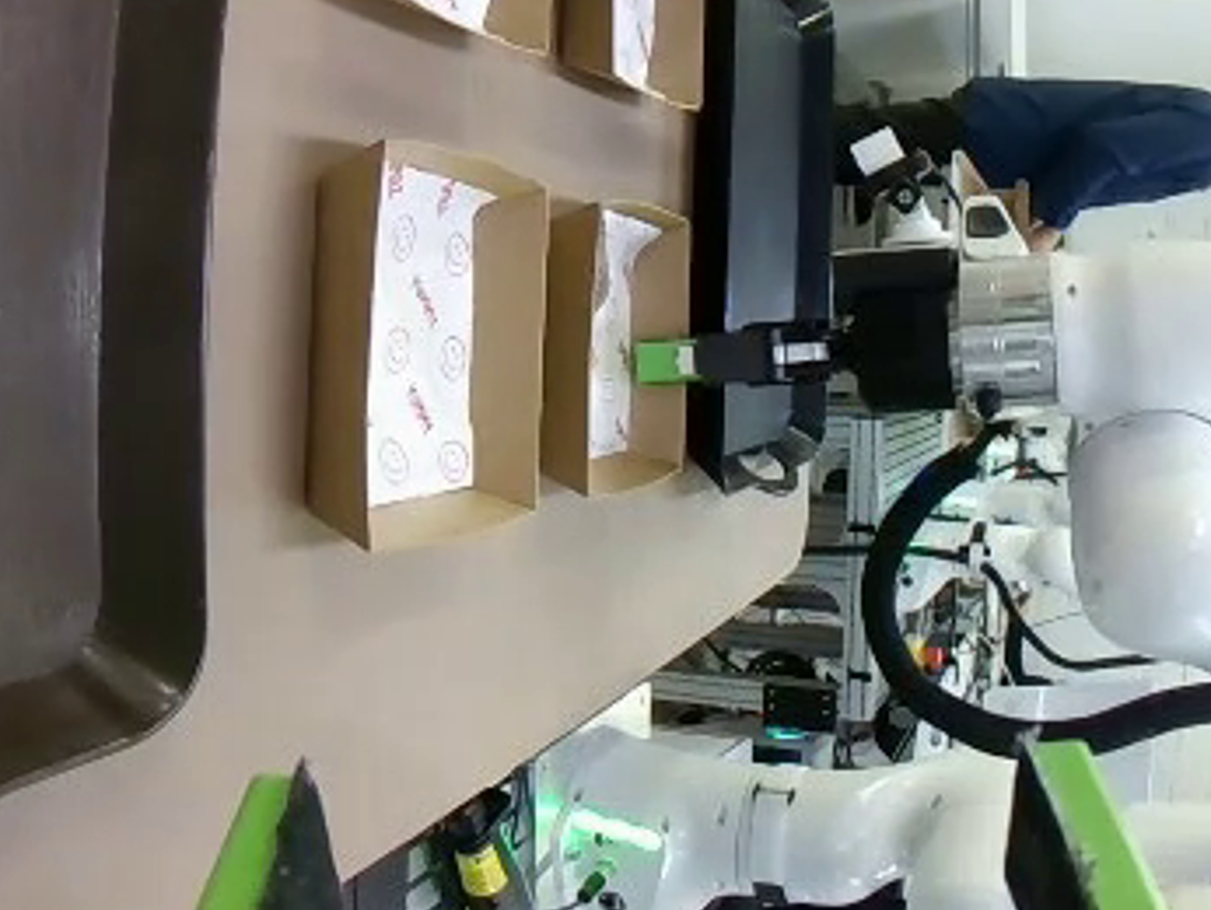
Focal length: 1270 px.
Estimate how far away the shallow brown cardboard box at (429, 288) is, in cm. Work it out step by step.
Actual size ~ 15.7 cm
Edges: (421, 542), (435, 147)
Apparent size = sqrt((435 - 421)**2 + (542 - 147)**2) = 395 px
Distance = focal length * actual size / apparent size = 1270 * 15.7 / 395 = 50.5 cm
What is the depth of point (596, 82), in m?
0.662
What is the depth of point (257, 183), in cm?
39.7
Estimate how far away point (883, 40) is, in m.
4.151
